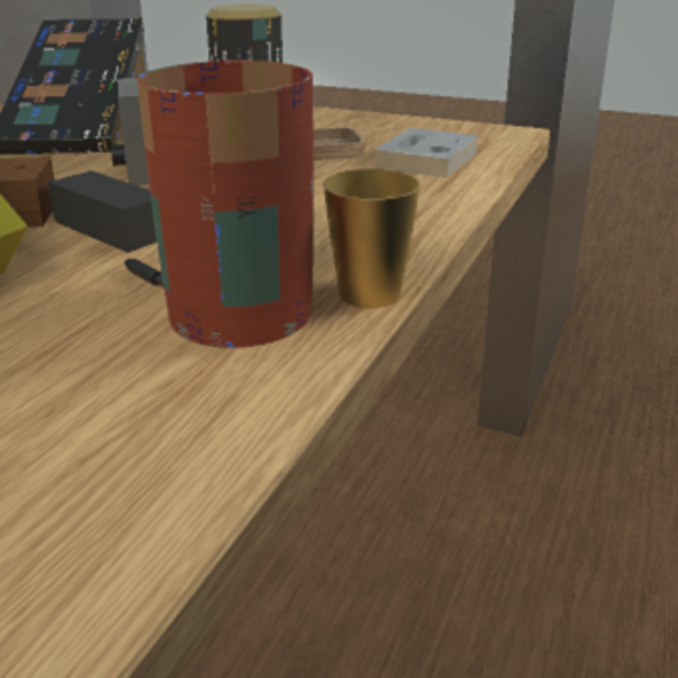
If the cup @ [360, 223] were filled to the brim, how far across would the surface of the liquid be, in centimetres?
4.8
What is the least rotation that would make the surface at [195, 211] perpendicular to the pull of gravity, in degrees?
89
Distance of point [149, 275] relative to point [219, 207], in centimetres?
11.3
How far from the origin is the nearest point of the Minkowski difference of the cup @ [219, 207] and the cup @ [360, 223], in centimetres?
0.7
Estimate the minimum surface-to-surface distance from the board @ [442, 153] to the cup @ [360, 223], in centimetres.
19.8
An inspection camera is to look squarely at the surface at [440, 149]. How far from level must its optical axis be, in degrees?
88
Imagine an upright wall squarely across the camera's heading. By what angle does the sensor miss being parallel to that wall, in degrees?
30
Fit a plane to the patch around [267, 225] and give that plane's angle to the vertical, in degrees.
1
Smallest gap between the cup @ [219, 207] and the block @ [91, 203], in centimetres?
7.3
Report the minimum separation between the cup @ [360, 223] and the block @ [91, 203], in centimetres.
13.1
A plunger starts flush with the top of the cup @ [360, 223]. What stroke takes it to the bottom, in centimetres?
6.2
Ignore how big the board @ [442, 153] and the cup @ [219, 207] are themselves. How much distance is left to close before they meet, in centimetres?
22.8
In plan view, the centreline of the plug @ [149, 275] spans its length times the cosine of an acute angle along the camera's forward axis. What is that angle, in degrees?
45
